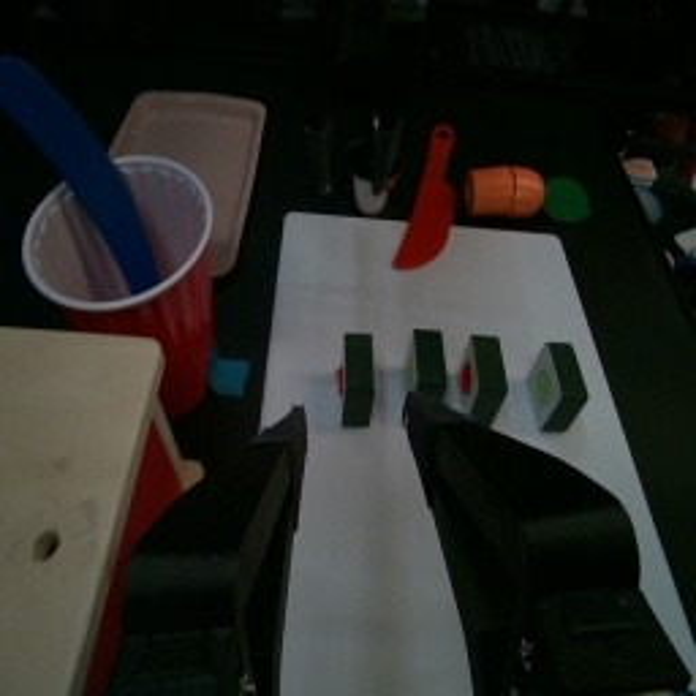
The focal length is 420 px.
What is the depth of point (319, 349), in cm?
31.9
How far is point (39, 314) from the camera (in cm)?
31.9
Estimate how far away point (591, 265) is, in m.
0.385
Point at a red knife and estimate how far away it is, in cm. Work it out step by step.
Pixel: (425, 235)
Edges: (418, 195), (455, 206)
Span in pixels = √((455 − 418)² + (206 − 195)²) = 39 px
Physical span ≈ 3.6 cm
Distance = focal length × physical span / span in pixels = 420 × 3.6 / 39 = 38.8 cm
